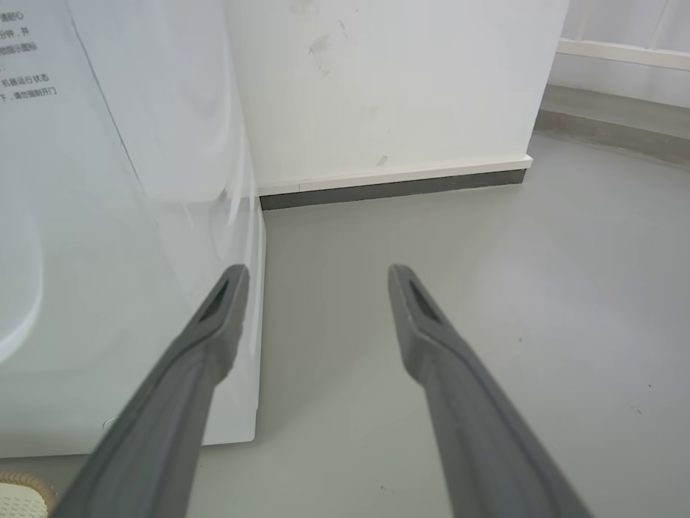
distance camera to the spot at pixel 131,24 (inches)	8.3
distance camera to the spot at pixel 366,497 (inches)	17.7
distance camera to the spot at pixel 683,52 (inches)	46.5
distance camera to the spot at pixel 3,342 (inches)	11.6
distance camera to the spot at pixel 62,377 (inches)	12.6
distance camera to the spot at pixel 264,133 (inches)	32.1
